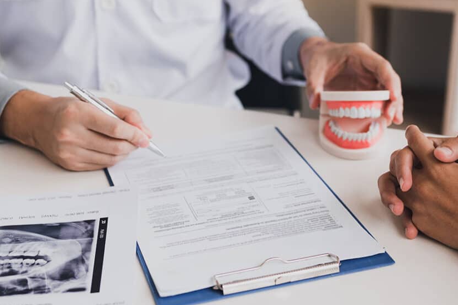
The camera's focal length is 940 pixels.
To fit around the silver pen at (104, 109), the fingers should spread 9 mm.
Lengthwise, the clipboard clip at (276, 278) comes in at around 115 mm.
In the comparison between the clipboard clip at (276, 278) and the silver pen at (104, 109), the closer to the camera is the clipboard clip.
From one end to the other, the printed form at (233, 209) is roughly 278 mm.
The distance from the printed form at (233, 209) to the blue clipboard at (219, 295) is 132 mm.
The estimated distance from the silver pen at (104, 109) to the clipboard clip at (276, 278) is 313 mm.
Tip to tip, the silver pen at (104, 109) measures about 137 mm.
